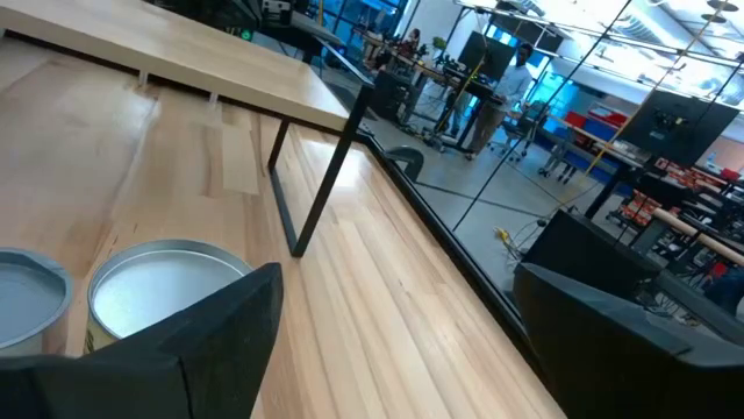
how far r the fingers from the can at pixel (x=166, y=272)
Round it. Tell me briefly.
It measures 0.12m.
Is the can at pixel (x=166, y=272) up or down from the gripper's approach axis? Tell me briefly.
Move down.
